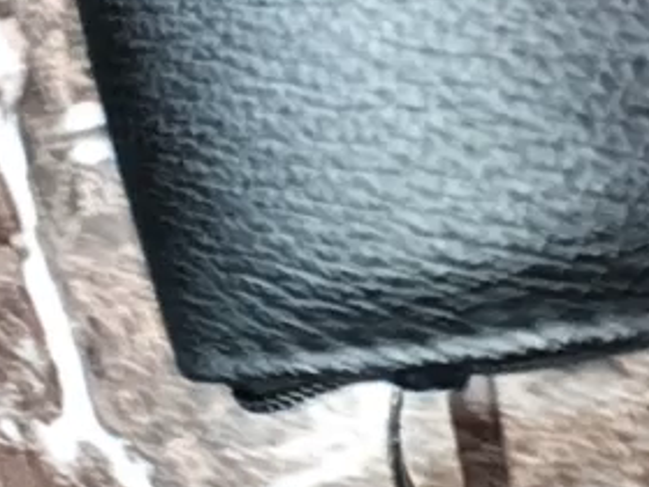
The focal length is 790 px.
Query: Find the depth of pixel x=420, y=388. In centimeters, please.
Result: I'd estimate 10 centimeters.
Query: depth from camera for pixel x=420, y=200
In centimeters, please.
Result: It's about 9 centimeters away.
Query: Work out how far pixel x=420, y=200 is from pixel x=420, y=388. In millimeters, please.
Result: Looks like 25 millimeters.
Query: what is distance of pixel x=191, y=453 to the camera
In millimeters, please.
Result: It's about 120 millimeters away.
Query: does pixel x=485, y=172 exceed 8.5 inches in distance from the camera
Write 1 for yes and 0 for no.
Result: 0
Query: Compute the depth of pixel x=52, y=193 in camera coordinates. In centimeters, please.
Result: 12 centimeters or so.
